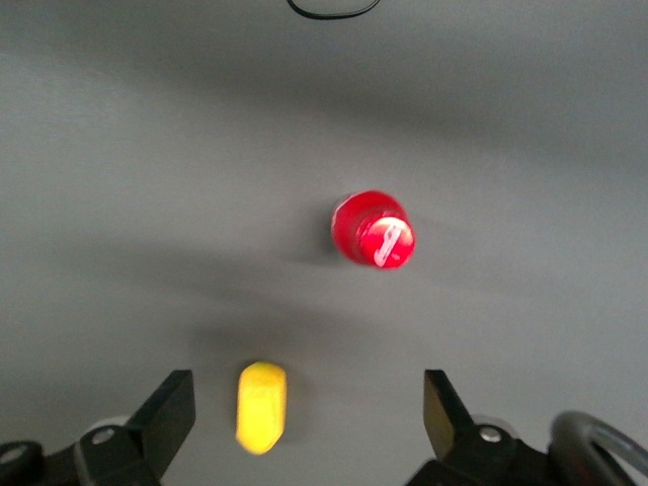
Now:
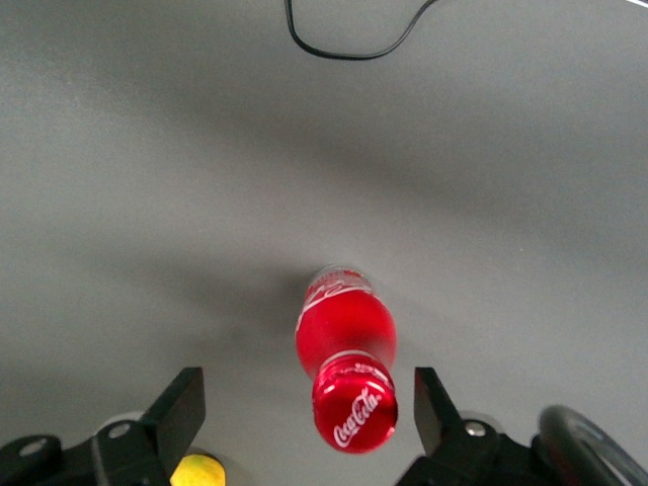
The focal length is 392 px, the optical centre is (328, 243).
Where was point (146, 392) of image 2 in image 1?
[212, 319]
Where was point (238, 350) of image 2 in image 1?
[281, 275]
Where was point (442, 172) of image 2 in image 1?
[430, 104]
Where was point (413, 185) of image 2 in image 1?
[407, 118]
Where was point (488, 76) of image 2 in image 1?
[459, 16]
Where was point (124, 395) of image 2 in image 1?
[194, 324]
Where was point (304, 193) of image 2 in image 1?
[318, 138]
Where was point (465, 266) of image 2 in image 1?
[459, 181]
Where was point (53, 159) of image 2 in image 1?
[107, 138]
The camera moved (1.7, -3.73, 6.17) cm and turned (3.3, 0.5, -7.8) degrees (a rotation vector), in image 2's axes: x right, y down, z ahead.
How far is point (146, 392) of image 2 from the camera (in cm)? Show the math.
Same point in image 1: (212, 319)
Lens distortion: small
With the camera's turn undone = (212, 319) rotated by (-3.3, -0.5, 7.8) degrees = (196, 326)
Parallax in y = 326 - 392 = -66 px
Pixels from centre = 326 - 243 = 83 px
Depth = (focal length * move down - pixels from centre * move ahead) / parallax = (392 * (-3.73) - 83 * 6.17) / (-66) = (-1462.16 - 512.11) / (-66) = -1974.27 / (-66) = 29.9 cm
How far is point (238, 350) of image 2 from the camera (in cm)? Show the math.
Same point in image 1: (281, 275)
Lens distortion: small
With the camera's turn undone = (281, 275) rotated by (-3.3, -0.5, 7.8) degrees = (272, 291)
Parallax in y = 291 - 350 = -59 px
Pixels from centre = 291 - 243 = 48 px
Depth = (focal length * move down - pixels from centre * move ahead) / parallax = (392 * (-3.73) - 48 * 6.17) / (-59) = (-1462.16 - 296.16) / (-59) = -1758.32 / (-59) = 29.8 cm
